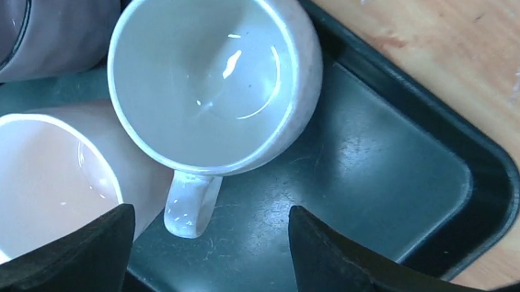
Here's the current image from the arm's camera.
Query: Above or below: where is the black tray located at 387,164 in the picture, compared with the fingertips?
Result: above
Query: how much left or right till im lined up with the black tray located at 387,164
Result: right: 4.1 inches
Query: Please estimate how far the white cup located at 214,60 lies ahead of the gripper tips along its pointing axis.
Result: 4.1 inches
